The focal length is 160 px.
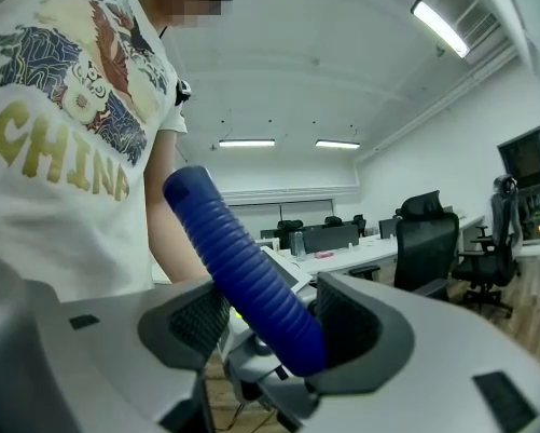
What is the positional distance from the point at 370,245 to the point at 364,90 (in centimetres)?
318.4

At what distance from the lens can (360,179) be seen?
5.060 metres

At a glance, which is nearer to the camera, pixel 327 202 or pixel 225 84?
pixel 225 84

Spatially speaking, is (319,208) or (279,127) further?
(319,208)

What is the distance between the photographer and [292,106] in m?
3.106

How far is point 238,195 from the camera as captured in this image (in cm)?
476.6

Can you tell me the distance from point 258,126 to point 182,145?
7.941ft

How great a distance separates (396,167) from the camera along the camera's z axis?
11.806 ft

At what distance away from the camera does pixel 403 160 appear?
10.881ft

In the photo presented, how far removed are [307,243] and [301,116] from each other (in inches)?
126.49

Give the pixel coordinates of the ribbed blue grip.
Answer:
[246, 269]

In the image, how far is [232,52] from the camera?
176.4 centimetres

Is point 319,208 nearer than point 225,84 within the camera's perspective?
No

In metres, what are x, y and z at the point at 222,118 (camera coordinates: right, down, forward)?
(-1.147, -2.306, 3.343)

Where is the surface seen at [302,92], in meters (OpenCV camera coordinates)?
(0.665, -2.512, 2.700)

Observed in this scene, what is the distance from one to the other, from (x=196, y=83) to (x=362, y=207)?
5830mm

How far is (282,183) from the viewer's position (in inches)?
192.31

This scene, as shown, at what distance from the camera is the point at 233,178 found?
473.2cm
